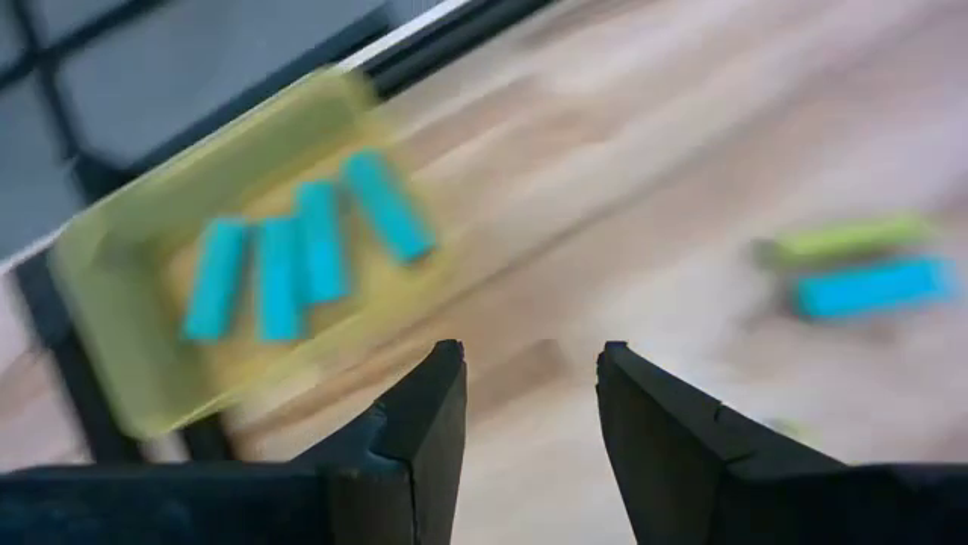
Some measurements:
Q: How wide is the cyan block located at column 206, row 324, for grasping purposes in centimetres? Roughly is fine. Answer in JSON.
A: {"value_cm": 3}
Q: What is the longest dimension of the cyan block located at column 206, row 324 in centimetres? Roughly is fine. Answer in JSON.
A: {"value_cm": 8}
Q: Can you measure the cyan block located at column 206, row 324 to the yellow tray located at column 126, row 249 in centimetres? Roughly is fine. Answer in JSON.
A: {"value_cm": 7}
